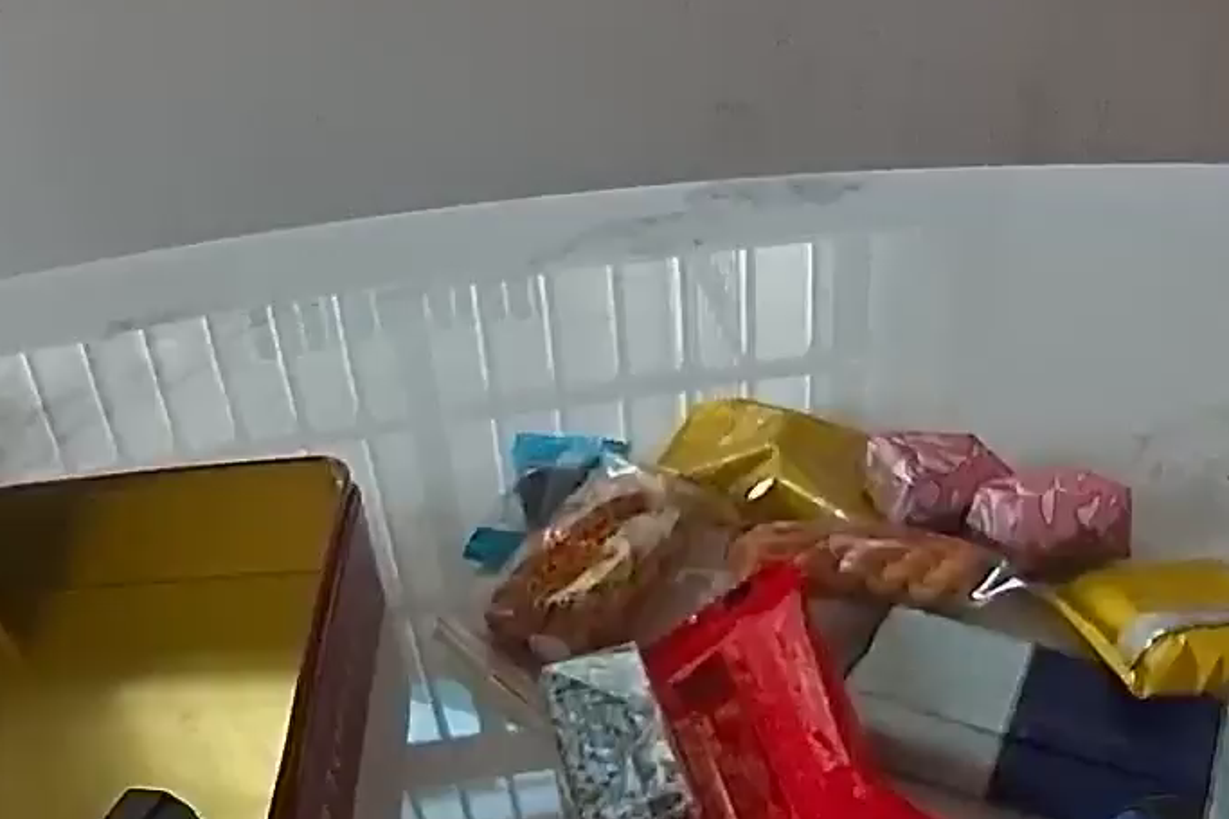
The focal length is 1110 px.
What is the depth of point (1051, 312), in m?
0.51
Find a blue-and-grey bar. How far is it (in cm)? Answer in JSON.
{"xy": [1040, 724], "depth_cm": 27.8}
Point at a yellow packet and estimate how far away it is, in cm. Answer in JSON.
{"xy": [1220, 625], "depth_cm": 28.0}
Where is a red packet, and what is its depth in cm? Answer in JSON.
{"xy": [789, 760], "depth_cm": 26.6}
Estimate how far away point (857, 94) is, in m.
1.23
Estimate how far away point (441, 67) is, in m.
1.13
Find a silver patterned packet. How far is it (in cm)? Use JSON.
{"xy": [627, 778], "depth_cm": 25.2}
